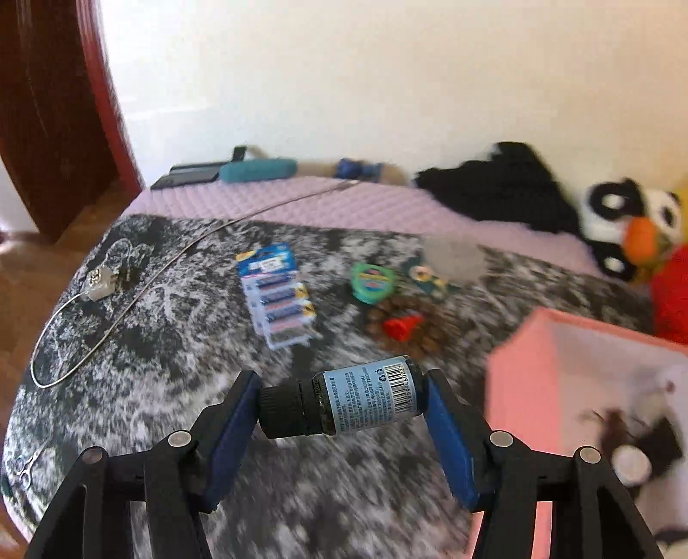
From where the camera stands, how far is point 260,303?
1.322 feet

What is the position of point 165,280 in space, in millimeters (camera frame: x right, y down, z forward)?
(-296, -11, 425)

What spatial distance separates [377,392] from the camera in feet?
0.324

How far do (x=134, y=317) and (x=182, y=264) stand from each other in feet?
0.422

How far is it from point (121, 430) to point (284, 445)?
0.237 meters

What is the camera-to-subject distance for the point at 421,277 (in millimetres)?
438

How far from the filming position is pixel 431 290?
1.400 feet

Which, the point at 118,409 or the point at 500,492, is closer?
the point at 500,492

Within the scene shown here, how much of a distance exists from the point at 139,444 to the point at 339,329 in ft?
1.069

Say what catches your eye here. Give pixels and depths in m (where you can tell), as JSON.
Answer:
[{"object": "pink box", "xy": [525, 387]}, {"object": "small dark bottle", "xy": [344, 400], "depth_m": 0.097}, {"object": "battery pack", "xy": [277, 295], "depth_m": 0.413}, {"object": "metal lock", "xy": [101, 284], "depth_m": 0.381}, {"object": "green tape roll", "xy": [372, 282], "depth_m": 0.414}, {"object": "bead bracelet", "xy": [413, 327]}]

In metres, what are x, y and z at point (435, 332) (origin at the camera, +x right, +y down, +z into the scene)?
(0.140, 0.064, 0.378)

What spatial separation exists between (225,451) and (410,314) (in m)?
0.345

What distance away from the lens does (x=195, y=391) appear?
31.7 cm

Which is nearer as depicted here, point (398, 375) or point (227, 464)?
point (227, 464)

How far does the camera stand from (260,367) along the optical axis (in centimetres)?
34.5

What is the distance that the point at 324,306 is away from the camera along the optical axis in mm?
407

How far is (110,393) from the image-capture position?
294 millimetres
